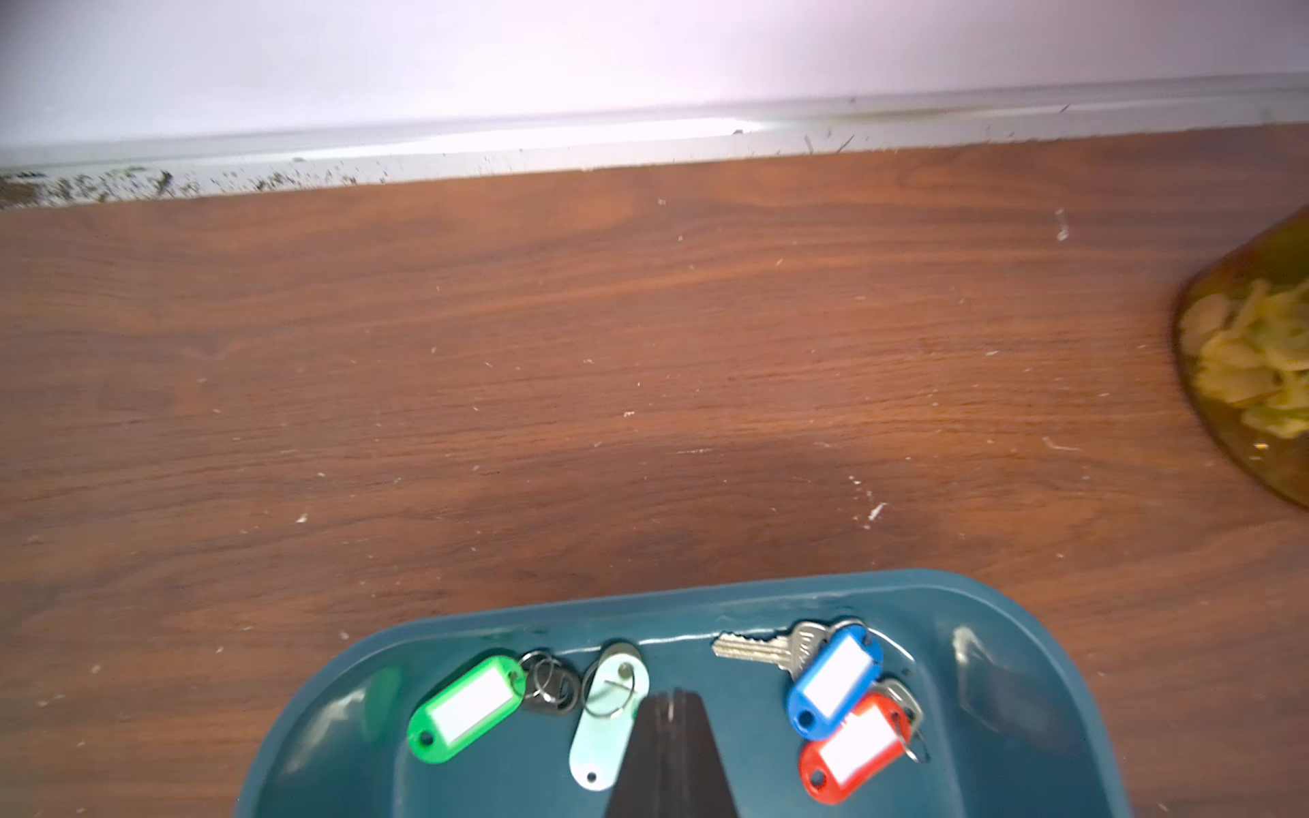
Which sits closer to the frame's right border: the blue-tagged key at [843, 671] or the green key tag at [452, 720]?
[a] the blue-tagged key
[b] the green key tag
a
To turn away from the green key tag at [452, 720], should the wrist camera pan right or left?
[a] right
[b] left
a
